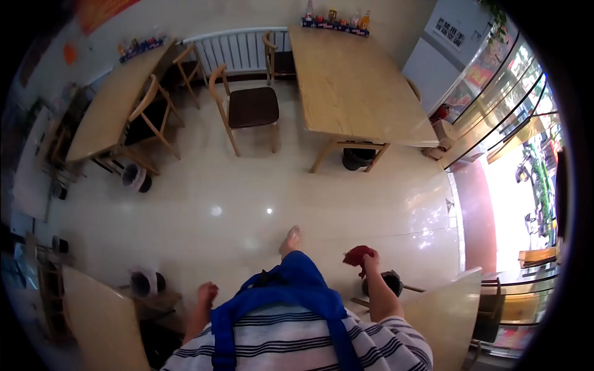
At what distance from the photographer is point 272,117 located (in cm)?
111.8

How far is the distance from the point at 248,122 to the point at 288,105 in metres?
0.637

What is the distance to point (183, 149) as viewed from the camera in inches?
57.17

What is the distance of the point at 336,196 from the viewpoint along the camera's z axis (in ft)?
5.029

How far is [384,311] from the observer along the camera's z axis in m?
0.353

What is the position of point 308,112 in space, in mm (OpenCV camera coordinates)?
(127, -360, 777)

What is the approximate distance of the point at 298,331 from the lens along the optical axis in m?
0.208

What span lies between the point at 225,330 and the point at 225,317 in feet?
0.085

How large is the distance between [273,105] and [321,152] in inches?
19.83

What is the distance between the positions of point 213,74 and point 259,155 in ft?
2.324

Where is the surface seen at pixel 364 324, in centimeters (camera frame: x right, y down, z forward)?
(13.0, 19.8, 21.9)

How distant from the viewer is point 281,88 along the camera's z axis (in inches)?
63.32

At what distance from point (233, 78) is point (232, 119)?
92.5cm

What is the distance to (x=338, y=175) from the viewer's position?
4.817 ft

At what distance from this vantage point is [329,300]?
0.278m

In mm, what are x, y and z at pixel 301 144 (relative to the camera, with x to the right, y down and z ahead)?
(176, -397, 1474)

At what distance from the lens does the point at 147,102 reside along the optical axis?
845 mm

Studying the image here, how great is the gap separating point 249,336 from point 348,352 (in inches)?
5.18
